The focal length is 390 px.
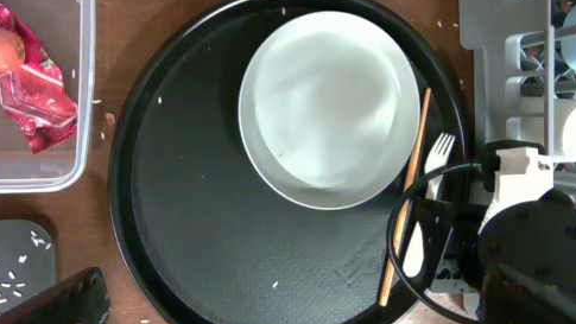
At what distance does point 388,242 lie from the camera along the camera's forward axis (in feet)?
1.355

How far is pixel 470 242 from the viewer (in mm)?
303

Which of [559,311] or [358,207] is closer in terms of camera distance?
[559,311]

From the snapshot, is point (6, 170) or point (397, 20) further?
point (397, 20)

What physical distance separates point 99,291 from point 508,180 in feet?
0.937

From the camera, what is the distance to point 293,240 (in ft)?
1.259

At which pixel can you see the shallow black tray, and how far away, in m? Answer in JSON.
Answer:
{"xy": [19, 251], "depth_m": 0.311}

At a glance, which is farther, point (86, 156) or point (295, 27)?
point (295, 27)

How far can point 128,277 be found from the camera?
1.124ft

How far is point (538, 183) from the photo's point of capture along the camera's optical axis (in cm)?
29.0

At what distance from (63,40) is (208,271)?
230mm

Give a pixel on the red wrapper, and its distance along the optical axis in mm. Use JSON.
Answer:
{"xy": [36, 102], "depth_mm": 298}

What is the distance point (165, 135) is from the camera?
1.106 feet

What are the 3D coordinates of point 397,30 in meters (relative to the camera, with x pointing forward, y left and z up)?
(0.378, -0.109, 0.132)

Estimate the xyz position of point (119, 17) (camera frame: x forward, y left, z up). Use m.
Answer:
(0.320, 0.141, 0.121)

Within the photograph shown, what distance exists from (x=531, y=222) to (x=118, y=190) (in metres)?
0.294

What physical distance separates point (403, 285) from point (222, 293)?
19.8cm

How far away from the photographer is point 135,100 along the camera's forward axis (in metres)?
0.312

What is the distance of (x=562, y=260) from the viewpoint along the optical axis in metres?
0.189
